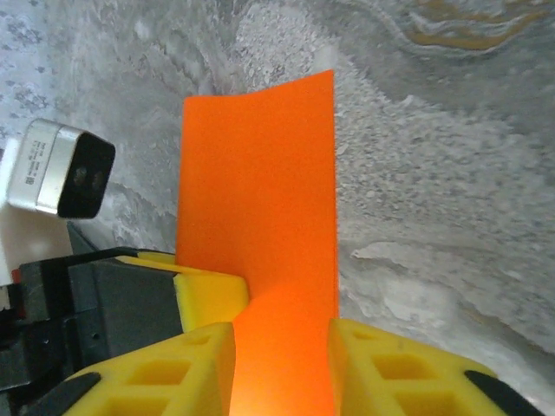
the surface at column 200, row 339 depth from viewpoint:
80 mm.
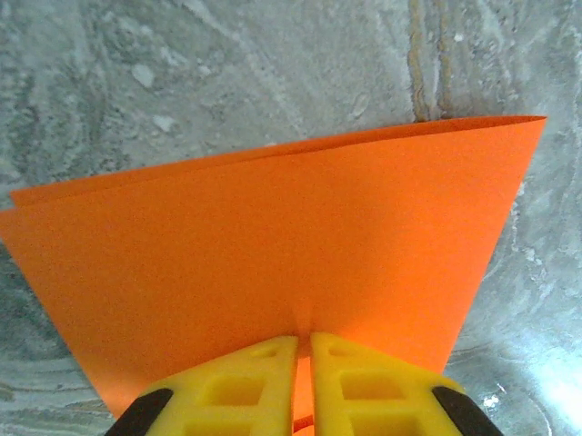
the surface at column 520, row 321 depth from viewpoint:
140 mm.
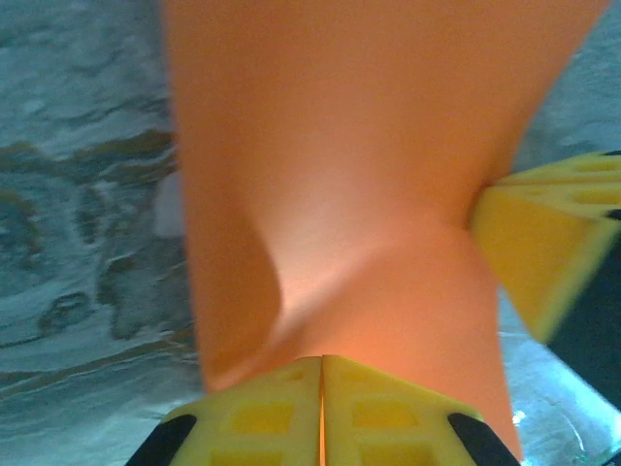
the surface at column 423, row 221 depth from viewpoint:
104 mm.
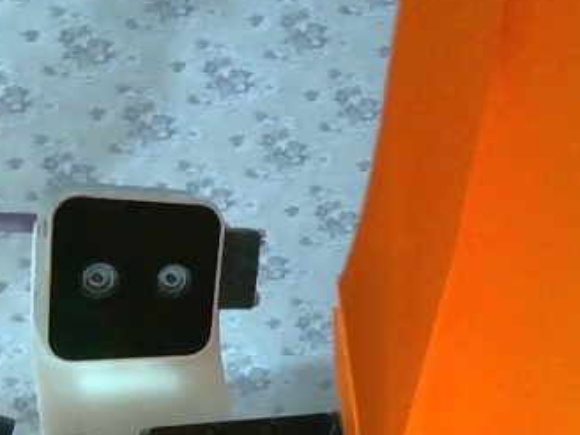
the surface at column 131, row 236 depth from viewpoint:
179 mm.
